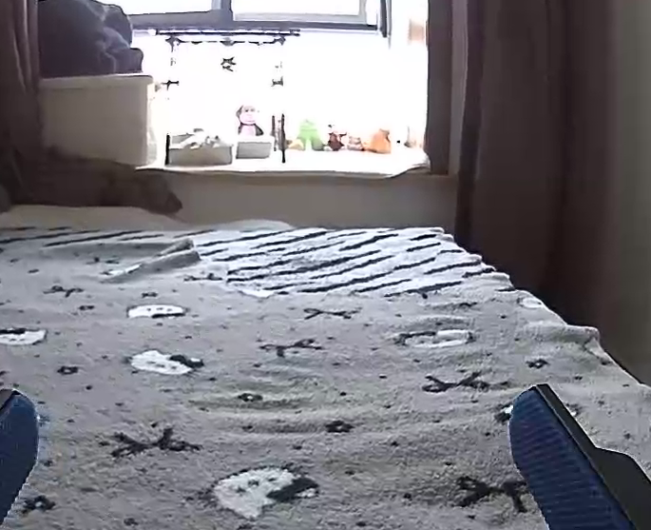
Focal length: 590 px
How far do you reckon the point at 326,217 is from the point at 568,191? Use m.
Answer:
Estimated: 0.82 meters.
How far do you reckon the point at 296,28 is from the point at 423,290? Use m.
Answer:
Estimated: 1.75 meters.
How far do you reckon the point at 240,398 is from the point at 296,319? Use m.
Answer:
Estimated: 0.25 meters.
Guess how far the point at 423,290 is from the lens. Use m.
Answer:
About 1.08 meters from the camera.
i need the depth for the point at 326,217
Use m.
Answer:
That's 1.91 meters.
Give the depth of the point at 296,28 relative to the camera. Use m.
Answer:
Its depth is about 2.42 meters.
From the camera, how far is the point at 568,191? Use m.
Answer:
Depth: 1.82 meters.
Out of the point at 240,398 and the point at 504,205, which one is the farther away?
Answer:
The point at 504,205, it's more distant.
